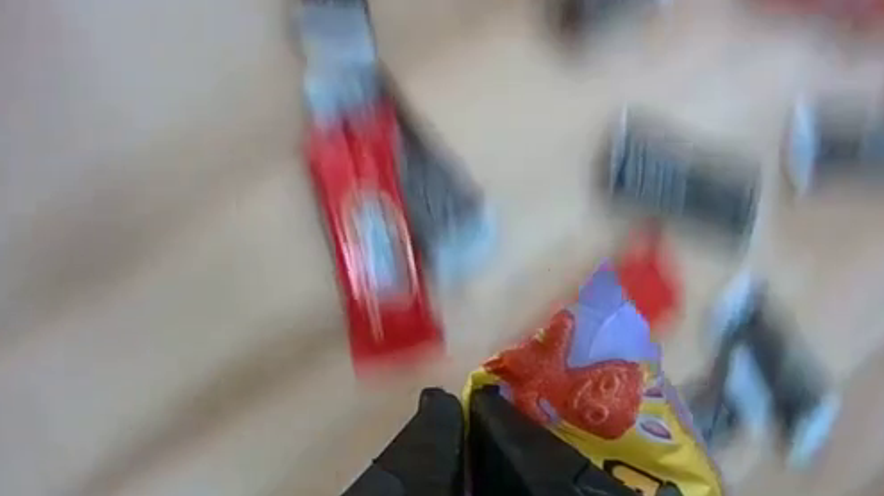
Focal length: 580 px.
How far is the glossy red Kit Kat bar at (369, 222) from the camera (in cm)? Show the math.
Real size ≈ 9.9 cm
Edges: (347, 115), (399, 360)
Size in the image = √((399 − 347)² + (360 − 115)²) = 250 px
Depth = focal length × real size ÷ size in the image = 580 × 9.9 ÷ 250 = 23.0 cm
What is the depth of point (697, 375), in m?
0.257
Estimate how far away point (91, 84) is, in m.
0.214
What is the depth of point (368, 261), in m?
0.221
